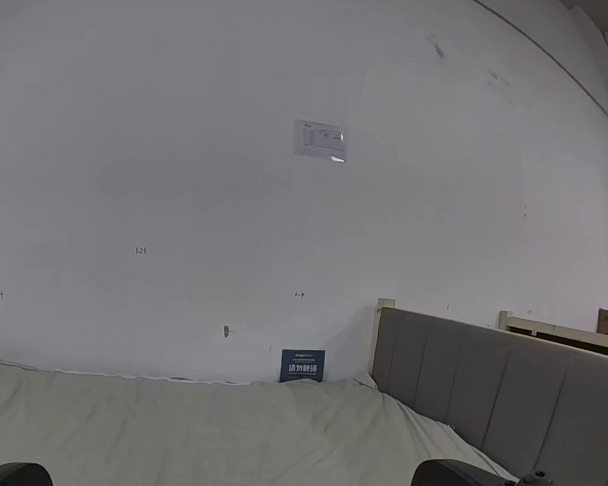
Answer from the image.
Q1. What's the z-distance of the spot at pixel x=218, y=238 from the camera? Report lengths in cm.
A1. 114.1 centimetres

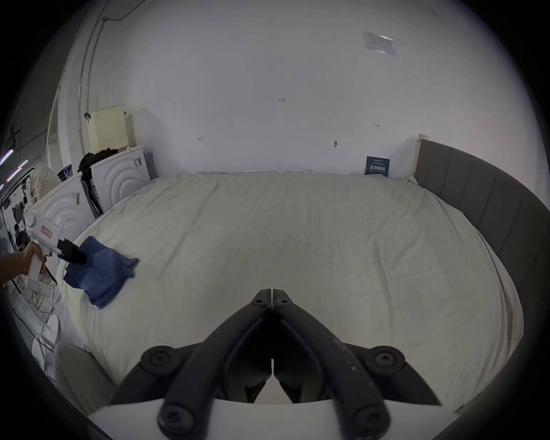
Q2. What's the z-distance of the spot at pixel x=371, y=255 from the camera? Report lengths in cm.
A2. 34.3 centimetres

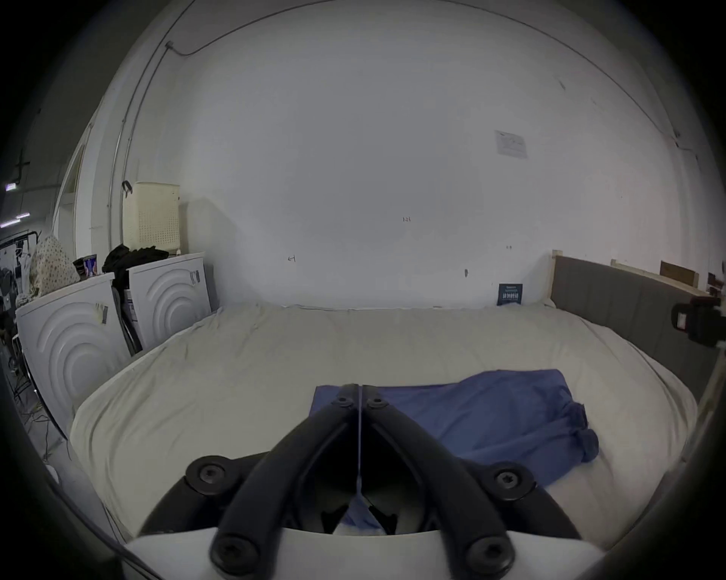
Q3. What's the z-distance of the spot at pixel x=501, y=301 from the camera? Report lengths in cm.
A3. 112.0 centimetres

